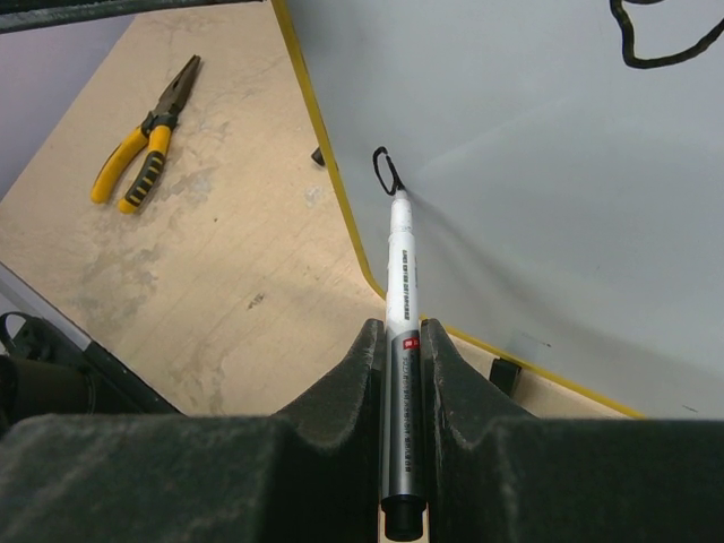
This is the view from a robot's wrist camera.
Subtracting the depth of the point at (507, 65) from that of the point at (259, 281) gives 22.8 cm.
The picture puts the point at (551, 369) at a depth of 23.6 cm.
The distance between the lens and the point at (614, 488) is 3.0 cm.
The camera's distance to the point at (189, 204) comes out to 41.8 cm.
